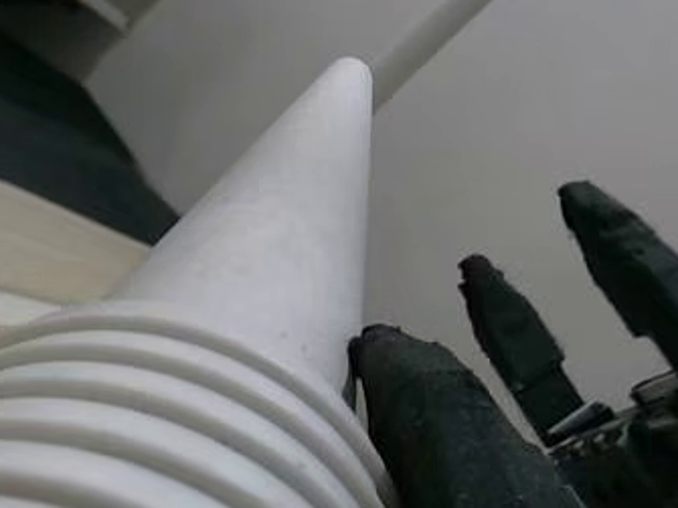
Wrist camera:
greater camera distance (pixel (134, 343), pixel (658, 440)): pixel (658, 440)
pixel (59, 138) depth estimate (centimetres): 73.6
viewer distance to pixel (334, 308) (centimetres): 10.1
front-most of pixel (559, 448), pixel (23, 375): pixel (23, 375)
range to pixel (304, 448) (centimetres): 6.3
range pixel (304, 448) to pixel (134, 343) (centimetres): 1.6
